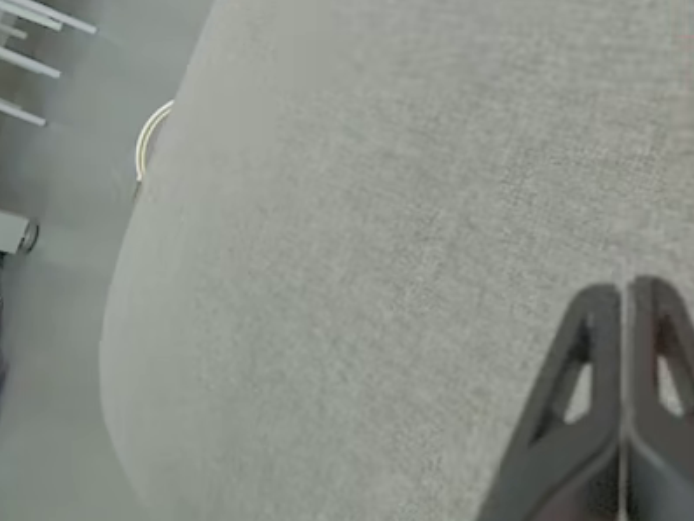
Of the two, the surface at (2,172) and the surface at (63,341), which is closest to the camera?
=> Closer: the surface at (63,341)
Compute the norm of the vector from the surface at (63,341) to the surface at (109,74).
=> The distance is about 0.61 metres.
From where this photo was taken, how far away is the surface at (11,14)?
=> About 2.20 metres.
